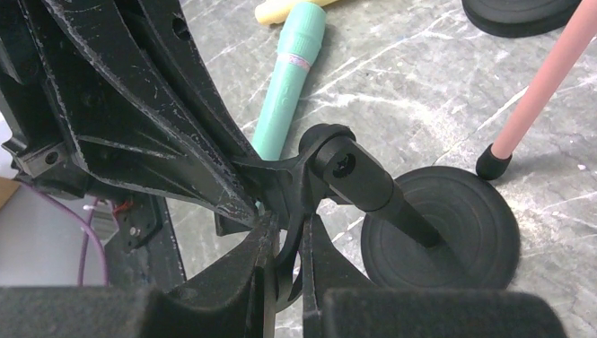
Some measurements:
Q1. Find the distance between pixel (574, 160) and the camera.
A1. 25.8 centimetres

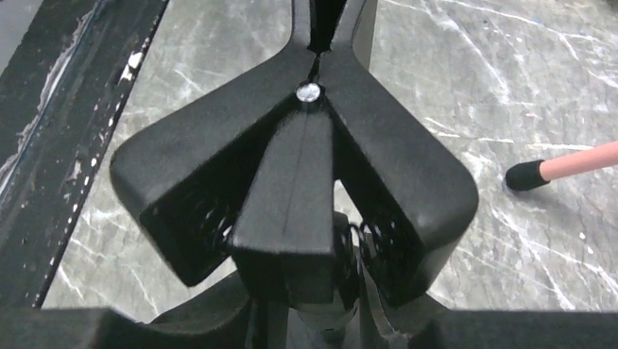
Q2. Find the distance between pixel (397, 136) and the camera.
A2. 6.1 centimetres

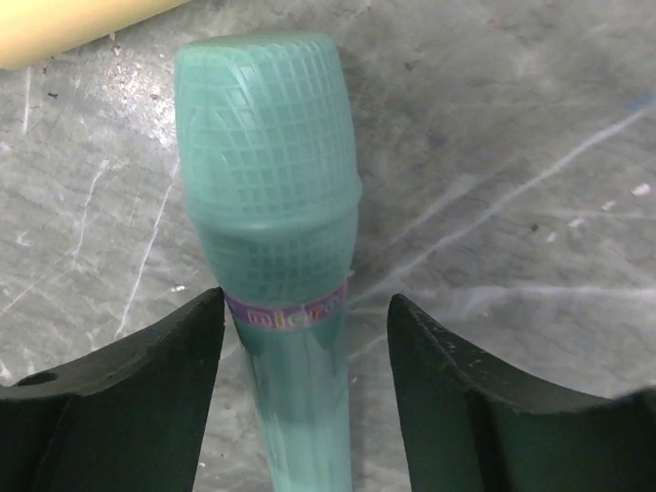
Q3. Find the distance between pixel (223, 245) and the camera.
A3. 10.4 centimetres

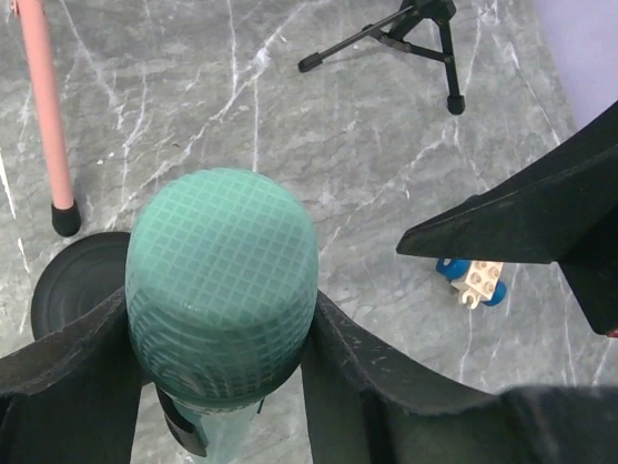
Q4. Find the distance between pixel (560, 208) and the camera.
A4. 20.4 centimetres

